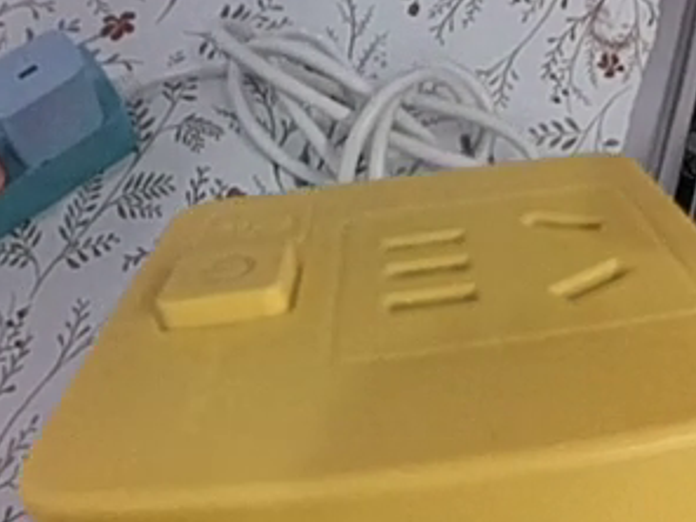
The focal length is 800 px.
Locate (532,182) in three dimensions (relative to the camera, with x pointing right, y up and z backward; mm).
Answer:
(20, 9, -86)

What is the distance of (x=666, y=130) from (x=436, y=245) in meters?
0.34

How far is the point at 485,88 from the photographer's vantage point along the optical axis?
341 millimetres

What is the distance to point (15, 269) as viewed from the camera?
0.34 m

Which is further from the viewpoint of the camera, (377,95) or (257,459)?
(377,95)

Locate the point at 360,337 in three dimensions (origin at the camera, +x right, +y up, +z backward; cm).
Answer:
(0.1, -0.6, -6.2)

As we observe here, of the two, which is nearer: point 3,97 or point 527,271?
point 527,271

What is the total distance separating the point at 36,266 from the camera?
33.7cm

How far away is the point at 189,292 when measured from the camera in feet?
0.23

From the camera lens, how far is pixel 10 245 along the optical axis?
34.1cm

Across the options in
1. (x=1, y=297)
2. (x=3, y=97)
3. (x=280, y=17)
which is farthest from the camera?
(x=280, y=17)

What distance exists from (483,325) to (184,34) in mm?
355

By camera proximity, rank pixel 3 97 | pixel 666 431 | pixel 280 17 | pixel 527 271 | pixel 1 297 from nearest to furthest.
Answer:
1. pixel 666 431
2. pixel 527 271
3. pixel 3 97
4. pixel 1 297
5. pixel 280 17

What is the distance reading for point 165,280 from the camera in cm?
7.9

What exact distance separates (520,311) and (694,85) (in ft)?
1.24

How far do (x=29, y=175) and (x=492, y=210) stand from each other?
28.5cm

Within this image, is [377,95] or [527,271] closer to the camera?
[527,271]

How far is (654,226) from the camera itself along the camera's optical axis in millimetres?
71

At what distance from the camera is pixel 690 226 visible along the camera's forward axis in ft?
0.23

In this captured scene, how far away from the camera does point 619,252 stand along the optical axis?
0.220 feet

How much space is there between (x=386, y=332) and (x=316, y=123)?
11.57 inches

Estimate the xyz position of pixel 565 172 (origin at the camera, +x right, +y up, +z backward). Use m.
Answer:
(0.024, 0.010, -0.087)
